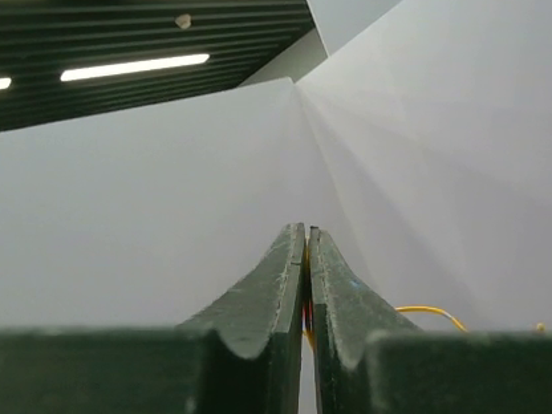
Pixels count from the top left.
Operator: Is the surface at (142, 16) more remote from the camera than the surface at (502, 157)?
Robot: Yes
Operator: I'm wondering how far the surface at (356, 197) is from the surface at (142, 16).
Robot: 276.5 cm
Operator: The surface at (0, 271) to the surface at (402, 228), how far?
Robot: 62.8 cm
